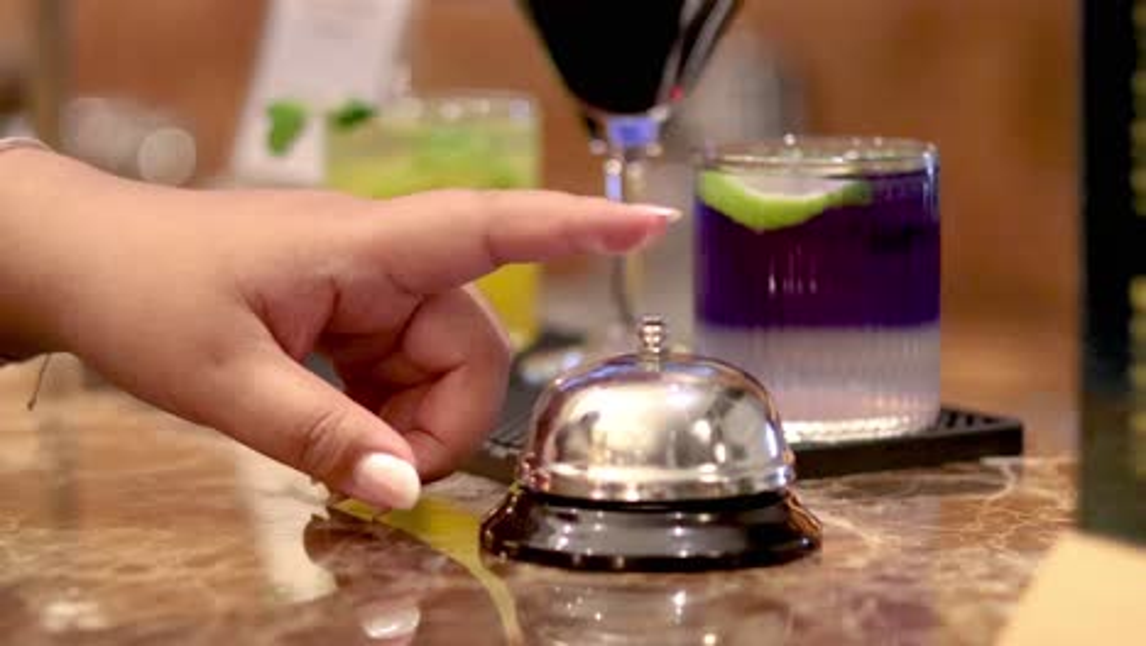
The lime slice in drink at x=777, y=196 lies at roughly 106cm from the camera.
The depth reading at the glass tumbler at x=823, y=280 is 106cm.
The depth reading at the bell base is 92cm.
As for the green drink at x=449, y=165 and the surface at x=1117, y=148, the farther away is the green drink at x=449, y=165.
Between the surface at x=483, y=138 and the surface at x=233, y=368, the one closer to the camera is the surface at x=233, y=368.
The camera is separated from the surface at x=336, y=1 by 145cm.
